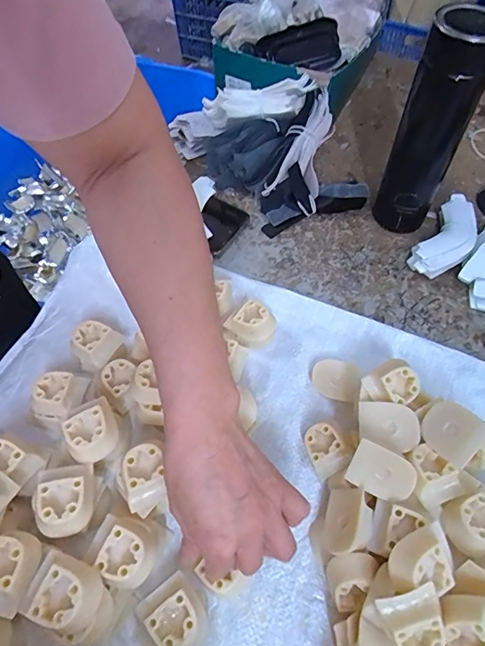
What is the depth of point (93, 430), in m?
0.329
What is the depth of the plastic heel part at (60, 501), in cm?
31.4
